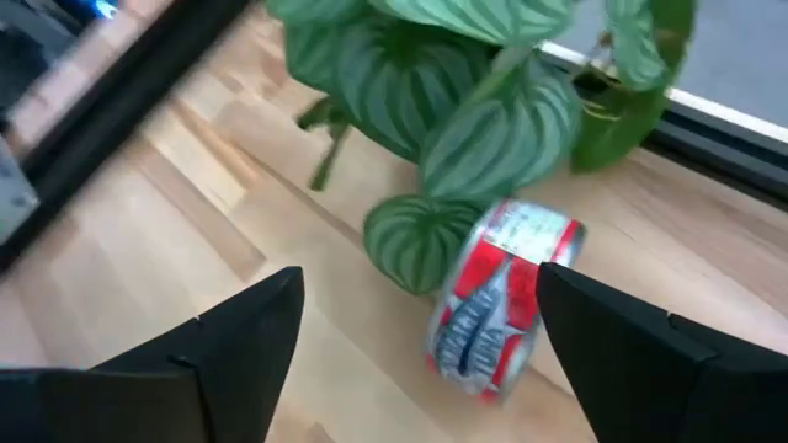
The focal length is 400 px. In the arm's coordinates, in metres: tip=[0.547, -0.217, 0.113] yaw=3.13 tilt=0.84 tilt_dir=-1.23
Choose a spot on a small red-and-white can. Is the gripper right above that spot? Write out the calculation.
Small red-and-white can: pixel (500, 302)
Where the gripper would land: (457, 312)
Offset right in the image ≈ 0.015 m
Offset up in the image ≈ 0.002 m
Image right, in the arm's axes = (cos(yaw), sin(yaw)) = (cos(3.13), sin(3.13)) = (-1.000, 0.012)
Image up, in the arm's axes = (-sin(yaw), cos(yaw)) = (-0.012, -1.000)
Move = offset right × image right + offset up × image up = 0.015 × (-1.000, 0.012) + 0.002 × (-0.012, -1.000) = (-0.015, -0.002) m
New position = tip + move = (0.547, -0.217) + (-0.015, -0.002) = (0.532, -0.219) m
Length of the move = √((-0.015)² + (-0.002)²) = 0.015 m
Lined up (within 0.02 m)? 0.015 < 0.02, so yes
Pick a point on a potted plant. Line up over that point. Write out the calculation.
Potted plant: pixel (494, 111)
Where the gripper would land: (457, 312)
Offset right in the image ≈ 0.021 m
Offset up in the image ≈ 0.074 m
Image right, in the arm's axes = (cos(yaw), sin(yaw)) = (cos(3.13), sin(3.13)) = (-1.000, 0.012)
Image up, in the arm's axes = (-sin(yaw), cos(yaw)) = (-0.012, -1.000)
Move = offset right × image right + offset up × image up = 0.021 × (-1.000, 0.012) + 0.074 × (-0.012, -1.000) = (-0.022, -0.074) m
New position = tip + move = (0.547, -0.217) + (-0.022, -0.074) = (0.525, -0.291) m
Length of the move = √((-0.022)² + (-0.074)²) = 0.077 m
Already lined up (within 0.02 m)? 0.077 ≥ 0.02, so no
